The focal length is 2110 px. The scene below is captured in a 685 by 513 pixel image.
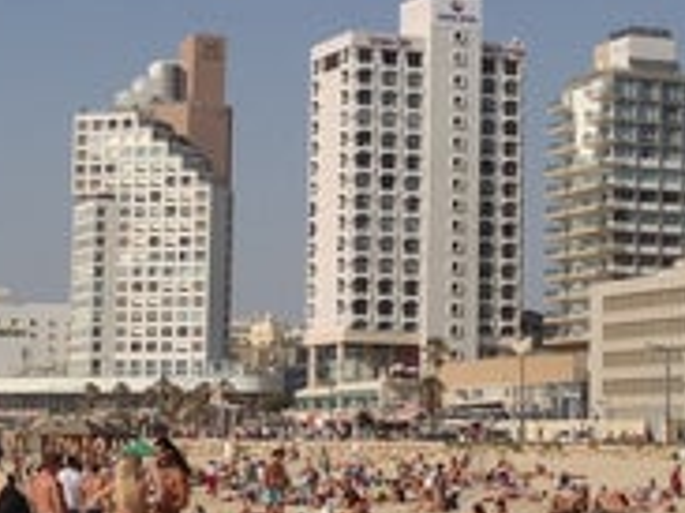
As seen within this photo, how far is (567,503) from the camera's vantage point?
3872cm

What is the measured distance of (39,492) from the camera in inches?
818

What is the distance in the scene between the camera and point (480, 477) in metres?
74.9

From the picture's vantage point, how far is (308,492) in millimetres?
56947
